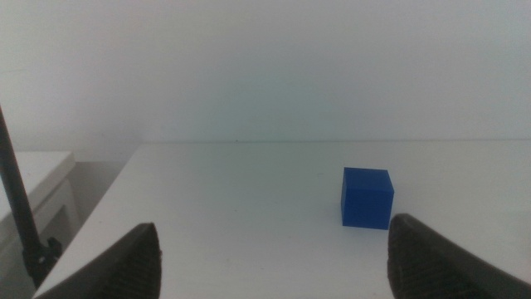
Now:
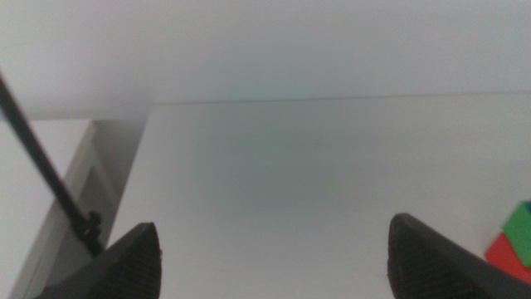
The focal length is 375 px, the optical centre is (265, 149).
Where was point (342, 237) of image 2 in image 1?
[350, 253]
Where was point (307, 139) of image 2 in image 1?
[305, 170]
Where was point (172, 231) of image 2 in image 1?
hidden
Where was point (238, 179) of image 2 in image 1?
[227, 201]
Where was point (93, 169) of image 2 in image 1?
[64, 208]
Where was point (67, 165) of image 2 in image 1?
[35, 185]
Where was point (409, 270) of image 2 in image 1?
on the gripper
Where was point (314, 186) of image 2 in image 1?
[314, 207]
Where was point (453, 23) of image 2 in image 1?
[446, 59]
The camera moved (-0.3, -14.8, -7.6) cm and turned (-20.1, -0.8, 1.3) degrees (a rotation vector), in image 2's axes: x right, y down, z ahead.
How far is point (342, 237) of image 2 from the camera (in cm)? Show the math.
In image 1: (350, 253)
Lens distortion: small
Corrected for the turn = (350, 253) rotated by (20.1, 0.8, -1.3) degrees = (354, 117)
Shift in y = 117 − 237 = -120 px
Pixels from centre = 117 − 149 = -32 px
Depth = (focal length × move down − pixels from centre × move ahead) ÷ shift = (375 × (-14.8) − (-32) × (-7.6)) ÷ (-120) = (-5550 − 243.2) ÷ (-120) = -5793.2 ÷ (-120) = 48.3 cm
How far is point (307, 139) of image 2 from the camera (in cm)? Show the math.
In image 1: (305, 170)
Lens distortion: small
Corrected for the turn = (305, 170) rotated by (20.1, 0.8, -1.3) degrees = (311, 34)
Shift in y = 34 − 139 = -105 px
Pixels from centre = 34 − 149 = -115 px
Depth = (focal length × move down − pixels from centre × move ahead) ÷ shift = (375 × (-14.8) − (-115) × (-7.6)) ÷ (-105) = (-5550 − 874) ÷ (-105) = -6424 ÷ (-105) = 61.2 cm
